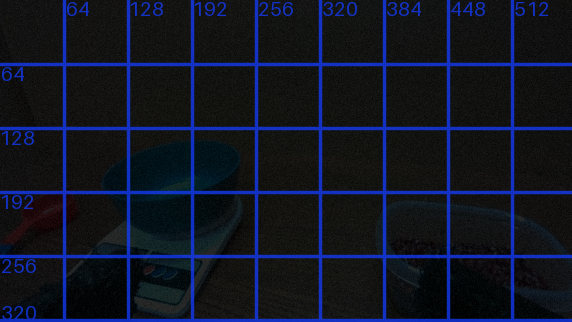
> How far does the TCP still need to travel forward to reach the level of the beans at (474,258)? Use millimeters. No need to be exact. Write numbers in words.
one hundred fifty-four millimetres
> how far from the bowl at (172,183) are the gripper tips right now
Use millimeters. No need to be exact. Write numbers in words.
three hundred eighty millimetres
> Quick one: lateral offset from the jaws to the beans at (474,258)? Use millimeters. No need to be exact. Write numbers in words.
right one hundred ninety-two millimetres
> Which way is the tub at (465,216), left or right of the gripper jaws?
right
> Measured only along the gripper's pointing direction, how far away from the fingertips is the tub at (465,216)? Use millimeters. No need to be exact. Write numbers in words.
one hundred eighty-nine millimetres
